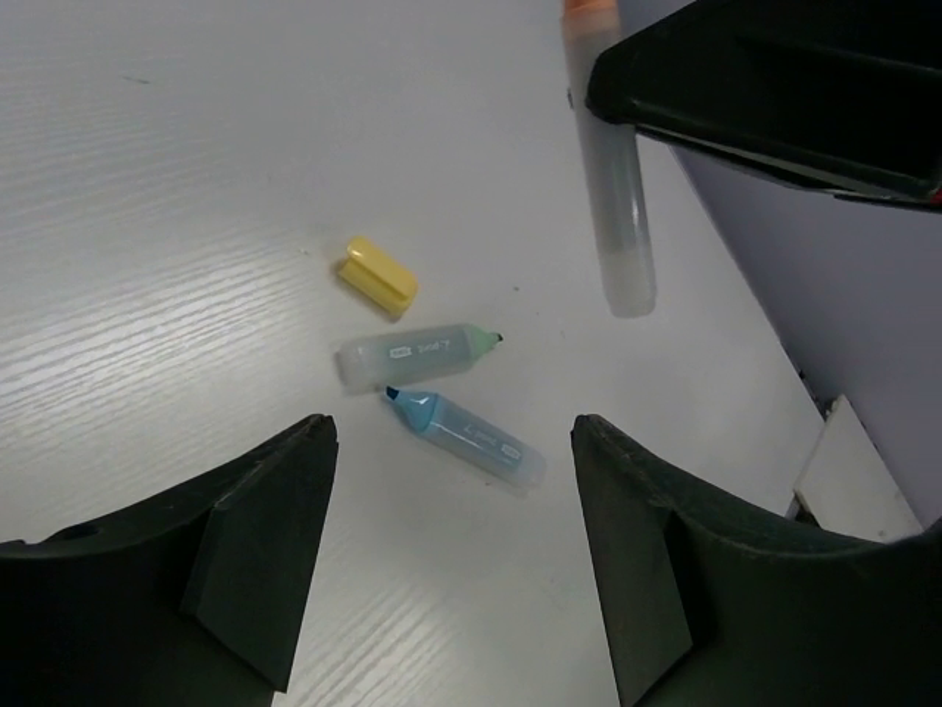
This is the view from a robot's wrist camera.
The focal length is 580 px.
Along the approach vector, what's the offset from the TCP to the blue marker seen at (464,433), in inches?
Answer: Approximately 3in.
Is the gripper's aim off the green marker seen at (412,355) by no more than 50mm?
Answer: No.
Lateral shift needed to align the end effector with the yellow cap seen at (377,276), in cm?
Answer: 4cm left.
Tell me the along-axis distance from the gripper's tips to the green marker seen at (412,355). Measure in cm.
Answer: Approximately 11cm.
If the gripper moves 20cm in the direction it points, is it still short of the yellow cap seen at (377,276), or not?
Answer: No.
